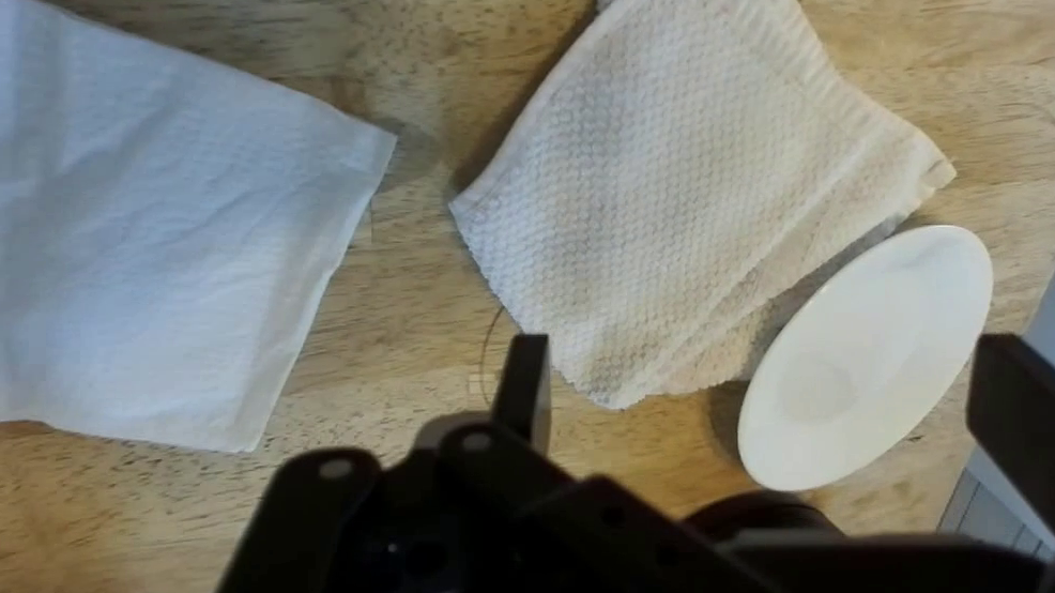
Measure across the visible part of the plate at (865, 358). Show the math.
Physical size ≈ 17.3 cm
Opposite edges: (750, 474), (982, 243)
Size in the image = √((982 - 750)² + (474 - 243)²) = 327 px
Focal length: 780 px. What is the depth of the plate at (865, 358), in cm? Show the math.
Depth = focal length × physical size / size in the image = 780 × 17.3 / 327 = 41.3 cm
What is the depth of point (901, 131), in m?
0.347
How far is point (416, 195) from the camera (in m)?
0.290
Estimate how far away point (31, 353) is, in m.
0.253
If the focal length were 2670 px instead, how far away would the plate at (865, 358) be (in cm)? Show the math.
Depth = focal length × physical size / size in the image = 2670 × 17.3 / 327 = 141.3 cm
